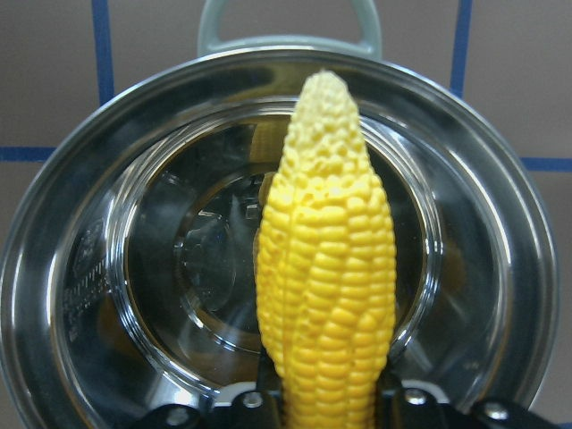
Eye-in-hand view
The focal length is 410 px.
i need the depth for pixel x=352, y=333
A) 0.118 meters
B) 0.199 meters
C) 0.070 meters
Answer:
A
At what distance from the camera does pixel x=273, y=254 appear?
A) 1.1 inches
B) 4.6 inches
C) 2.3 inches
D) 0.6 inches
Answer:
B
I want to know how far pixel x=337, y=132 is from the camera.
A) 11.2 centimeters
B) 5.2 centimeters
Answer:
A
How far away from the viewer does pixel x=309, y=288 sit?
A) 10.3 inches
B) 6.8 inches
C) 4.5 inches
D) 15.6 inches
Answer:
C
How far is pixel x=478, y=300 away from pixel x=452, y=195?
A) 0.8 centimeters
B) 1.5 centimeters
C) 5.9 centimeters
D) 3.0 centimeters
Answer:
C
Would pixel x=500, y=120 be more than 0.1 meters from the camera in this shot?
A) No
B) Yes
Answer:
B
